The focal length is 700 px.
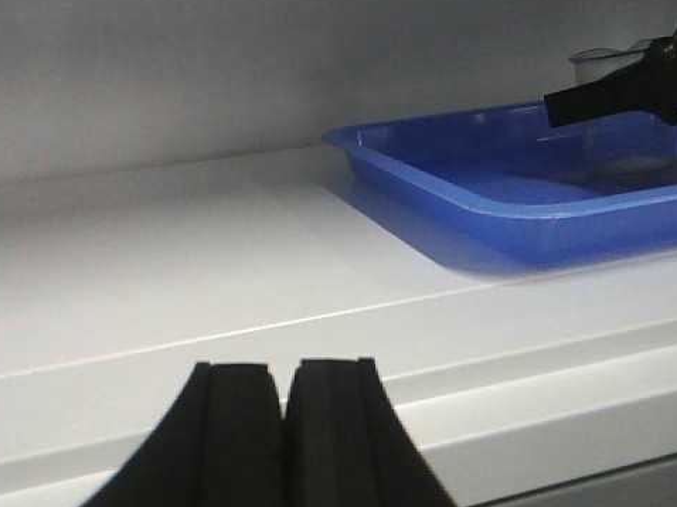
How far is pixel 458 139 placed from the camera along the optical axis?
1.739 feet

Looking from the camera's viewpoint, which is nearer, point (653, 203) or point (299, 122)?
point (653, 203)

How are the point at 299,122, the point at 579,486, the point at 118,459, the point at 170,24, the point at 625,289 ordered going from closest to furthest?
the point at 118,459
the point at 579,486
the point at 625,289
the point at 170,24
the point at 299,122

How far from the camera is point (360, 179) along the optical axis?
48.1cm

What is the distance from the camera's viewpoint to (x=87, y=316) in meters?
0.288

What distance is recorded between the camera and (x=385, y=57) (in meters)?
0.624

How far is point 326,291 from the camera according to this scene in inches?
11.78

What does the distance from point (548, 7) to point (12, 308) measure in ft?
1.827

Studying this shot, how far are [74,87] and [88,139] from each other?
4.3 cm

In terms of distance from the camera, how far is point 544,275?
0.302m

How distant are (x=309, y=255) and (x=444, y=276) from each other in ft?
0.230

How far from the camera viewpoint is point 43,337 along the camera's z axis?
271mm

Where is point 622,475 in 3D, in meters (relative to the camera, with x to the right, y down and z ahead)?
(0.089, 0.070, 0.232)

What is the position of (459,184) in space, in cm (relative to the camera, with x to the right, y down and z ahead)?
(7.6, -4.4, 44.8)

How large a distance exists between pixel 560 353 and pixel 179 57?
1.404 feet

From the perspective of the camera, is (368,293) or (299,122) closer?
(368,293)

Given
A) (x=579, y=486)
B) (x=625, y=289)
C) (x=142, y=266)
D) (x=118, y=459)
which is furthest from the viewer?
(x=142, y=266)

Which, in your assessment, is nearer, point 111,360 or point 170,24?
point 111,360

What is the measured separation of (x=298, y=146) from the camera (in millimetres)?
620

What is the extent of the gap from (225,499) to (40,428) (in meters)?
0.155

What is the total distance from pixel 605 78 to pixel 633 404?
249mm

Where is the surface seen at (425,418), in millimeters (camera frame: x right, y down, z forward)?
(26, 50, 217)

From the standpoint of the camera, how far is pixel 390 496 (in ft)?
0.268
